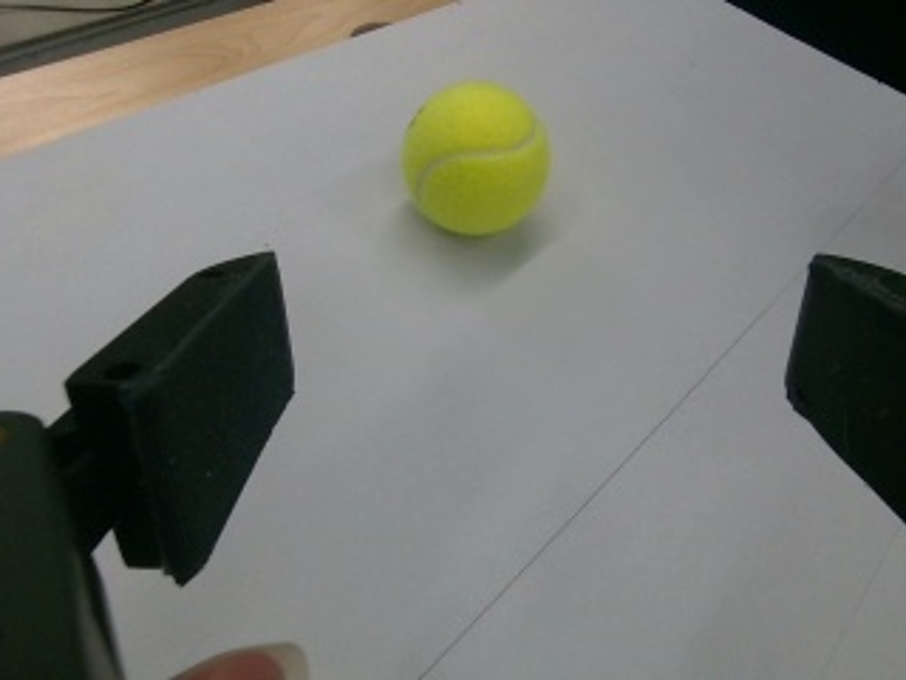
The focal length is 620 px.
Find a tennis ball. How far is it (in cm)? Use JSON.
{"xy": [477, 148], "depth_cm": 24.9}
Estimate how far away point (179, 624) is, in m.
0.18
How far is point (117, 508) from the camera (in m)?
0.07
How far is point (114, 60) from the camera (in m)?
0.38
